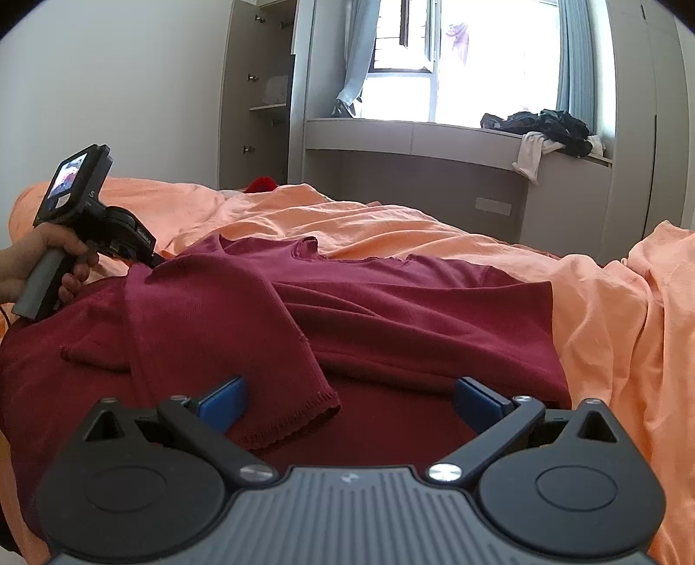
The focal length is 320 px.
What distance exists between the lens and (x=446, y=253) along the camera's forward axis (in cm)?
47.2

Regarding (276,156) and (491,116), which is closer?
(491,116)

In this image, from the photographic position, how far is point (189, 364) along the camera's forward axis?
0.145m

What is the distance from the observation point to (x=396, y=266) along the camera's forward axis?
0.319 metres

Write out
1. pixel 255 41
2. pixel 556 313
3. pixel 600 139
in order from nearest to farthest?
pixel 556 313, pixel 600 139, pixel 255 41

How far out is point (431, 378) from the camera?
0.164 metres

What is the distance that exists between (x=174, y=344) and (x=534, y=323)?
25.6cm

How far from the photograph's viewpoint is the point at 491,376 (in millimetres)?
162

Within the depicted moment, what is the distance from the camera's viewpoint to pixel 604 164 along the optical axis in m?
1.198

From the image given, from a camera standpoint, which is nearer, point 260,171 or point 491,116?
point 491,116

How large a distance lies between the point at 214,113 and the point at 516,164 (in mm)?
1844

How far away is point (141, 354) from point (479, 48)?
2.839 metres

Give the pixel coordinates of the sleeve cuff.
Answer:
[291,422]

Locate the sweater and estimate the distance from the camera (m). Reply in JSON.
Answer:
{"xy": [391, 304], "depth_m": 0.222}

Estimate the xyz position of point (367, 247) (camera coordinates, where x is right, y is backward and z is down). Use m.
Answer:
(0.022, -0.479, -0.084)

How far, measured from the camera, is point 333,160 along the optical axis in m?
2.184

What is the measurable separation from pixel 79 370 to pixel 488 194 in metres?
2.302

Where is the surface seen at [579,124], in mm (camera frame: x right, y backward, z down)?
(1253, -1239, -988)

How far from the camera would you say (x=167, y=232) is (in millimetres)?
572
